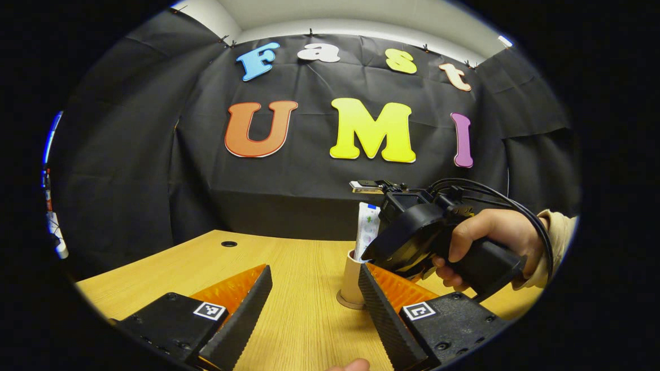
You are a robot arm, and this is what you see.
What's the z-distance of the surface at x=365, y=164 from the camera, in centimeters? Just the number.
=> 65.2
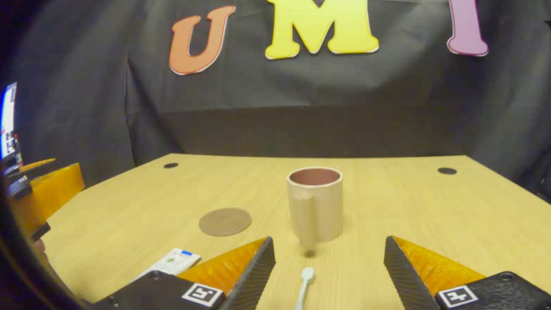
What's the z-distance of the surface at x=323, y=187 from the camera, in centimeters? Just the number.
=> 27.2
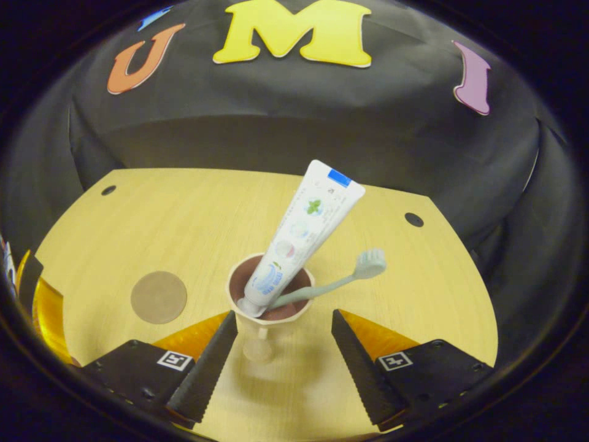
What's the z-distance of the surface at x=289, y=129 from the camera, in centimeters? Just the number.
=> 41.1
